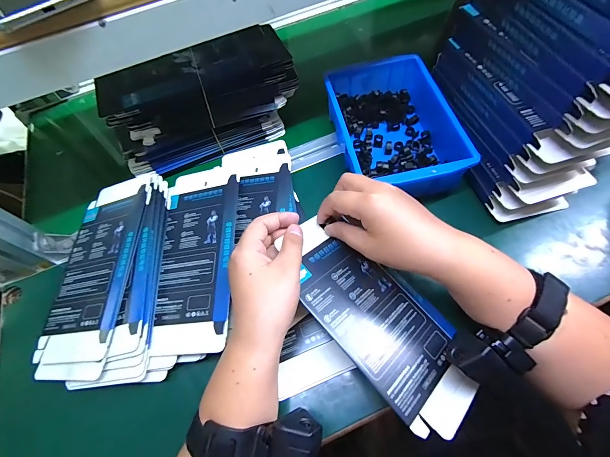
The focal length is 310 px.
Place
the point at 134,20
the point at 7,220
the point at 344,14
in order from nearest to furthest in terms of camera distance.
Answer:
the point at 134,20
the point at 7,220
the point at 344,14

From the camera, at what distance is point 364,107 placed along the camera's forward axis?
44.0 cm

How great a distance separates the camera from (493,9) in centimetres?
31.0

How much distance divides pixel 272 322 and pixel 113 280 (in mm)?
207

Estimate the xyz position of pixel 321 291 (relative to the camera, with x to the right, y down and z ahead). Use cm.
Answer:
(1.6, 6.0, 28.8)

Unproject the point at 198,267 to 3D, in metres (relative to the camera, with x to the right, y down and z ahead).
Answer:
(-0.117, 0.043, 0.336)

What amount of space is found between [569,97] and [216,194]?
1.188ft

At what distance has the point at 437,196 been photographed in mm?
381

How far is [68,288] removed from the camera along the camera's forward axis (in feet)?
1.182

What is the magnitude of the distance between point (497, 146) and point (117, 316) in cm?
44.4

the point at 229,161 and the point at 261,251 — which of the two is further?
the point at 229,161

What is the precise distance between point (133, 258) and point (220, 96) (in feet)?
0.714

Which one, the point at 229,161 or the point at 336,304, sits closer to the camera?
the point at 336,304

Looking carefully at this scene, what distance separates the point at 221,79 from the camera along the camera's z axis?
0.368 m

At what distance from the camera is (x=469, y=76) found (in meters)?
0.352

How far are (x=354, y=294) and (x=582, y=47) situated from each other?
0.276 metres

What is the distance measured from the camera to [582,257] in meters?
0.335

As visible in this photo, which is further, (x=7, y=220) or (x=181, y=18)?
(x=7, y=220)

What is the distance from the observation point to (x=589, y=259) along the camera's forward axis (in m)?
0.333

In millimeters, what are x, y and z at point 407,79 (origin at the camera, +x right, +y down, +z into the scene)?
(149, -217, 445)

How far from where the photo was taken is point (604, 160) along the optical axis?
389 mm

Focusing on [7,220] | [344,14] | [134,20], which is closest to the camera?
[134,20]

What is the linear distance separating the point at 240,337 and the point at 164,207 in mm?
216
